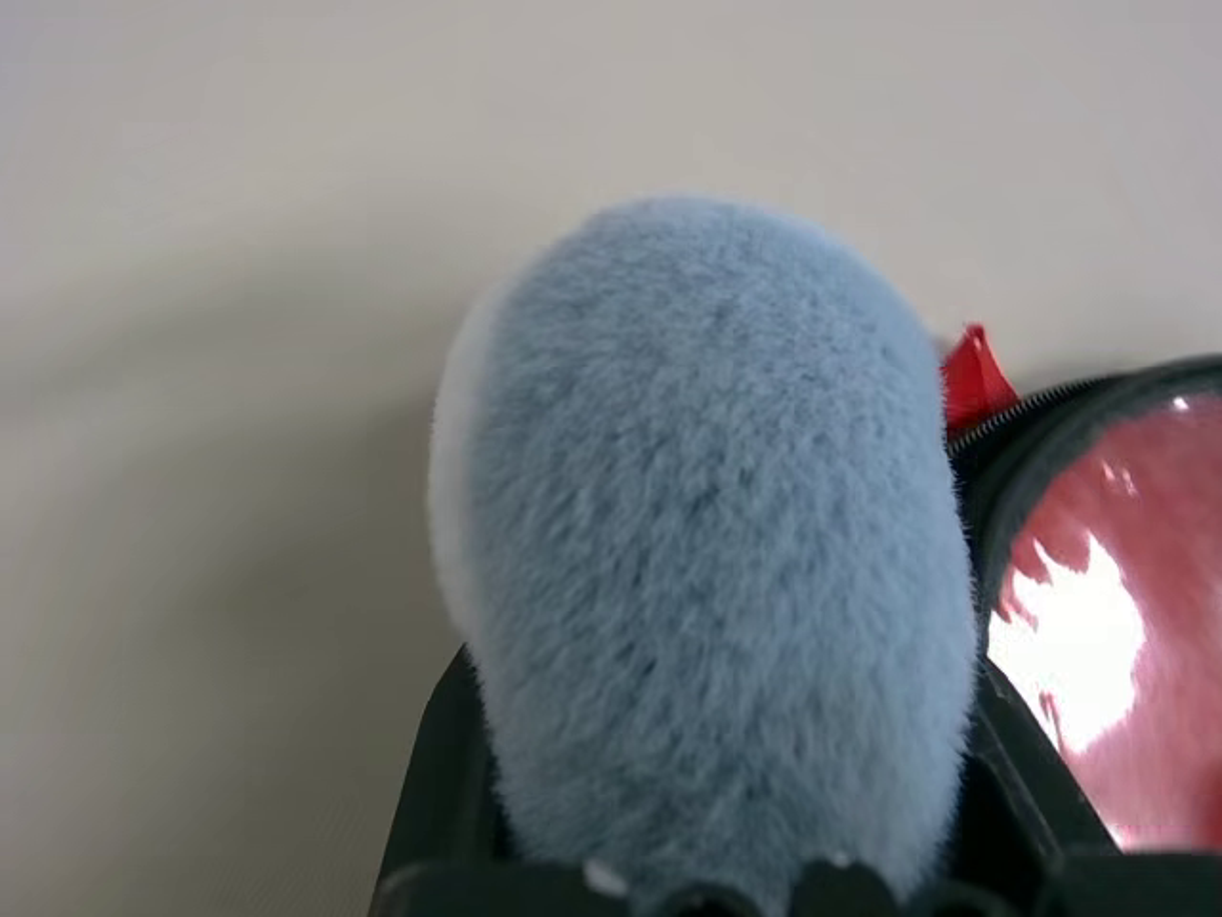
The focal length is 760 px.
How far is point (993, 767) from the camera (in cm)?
6.4
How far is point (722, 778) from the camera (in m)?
0.055
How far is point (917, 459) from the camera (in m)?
0.065
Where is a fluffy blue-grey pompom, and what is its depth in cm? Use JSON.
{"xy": [701, 558], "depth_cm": 5.6}
